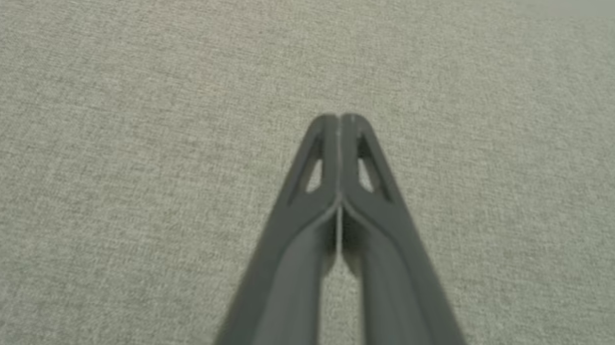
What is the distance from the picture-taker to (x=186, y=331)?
0.527 ft

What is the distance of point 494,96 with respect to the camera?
262 mm

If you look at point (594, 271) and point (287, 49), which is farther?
point (287, 49)

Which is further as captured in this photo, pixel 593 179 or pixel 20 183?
pixel 593 179

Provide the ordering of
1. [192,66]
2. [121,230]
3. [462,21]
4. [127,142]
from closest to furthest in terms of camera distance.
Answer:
1. [121,230]
2. [127,142]
3. [192,66]
4. [462,21]

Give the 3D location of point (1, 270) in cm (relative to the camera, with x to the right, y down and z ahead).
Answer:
(-9.5, 3.0, 15.9)

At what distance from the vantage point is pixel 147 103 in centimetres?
20.8

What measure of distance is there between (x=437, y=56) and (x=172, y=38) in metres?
0.149

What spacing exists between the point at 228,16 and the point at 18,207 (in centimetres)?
14.1

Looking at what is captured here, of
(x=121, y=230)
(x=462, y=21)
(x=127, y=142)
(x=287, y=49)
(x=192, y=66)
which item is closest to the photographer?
(x=121, y=230)

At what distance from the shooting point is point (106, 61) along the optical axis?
218 millimetres

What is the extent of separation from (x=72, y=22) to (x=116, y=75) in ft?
0.145

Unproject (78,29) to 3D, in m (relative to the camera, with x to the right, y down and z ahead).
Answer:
(-0.109, -0.068, 0.227)

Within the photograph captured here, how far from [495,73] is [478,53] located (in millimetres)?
18

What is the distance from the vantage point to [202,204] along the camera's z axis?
18.6 cm

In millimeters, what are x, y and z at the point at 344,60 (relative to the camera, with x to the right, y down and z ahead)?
(20, -60, 254)

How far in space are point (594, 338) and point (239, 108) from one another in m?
0.169

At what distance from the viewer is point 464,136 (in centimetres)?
23.6

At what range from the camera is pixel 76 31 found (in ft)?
0.741

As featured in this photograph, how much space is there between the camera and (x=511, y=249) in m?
0.202

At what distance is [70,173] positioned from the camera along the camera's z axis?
181 millimetres

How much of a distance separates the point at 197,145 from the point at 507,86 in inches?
7.02
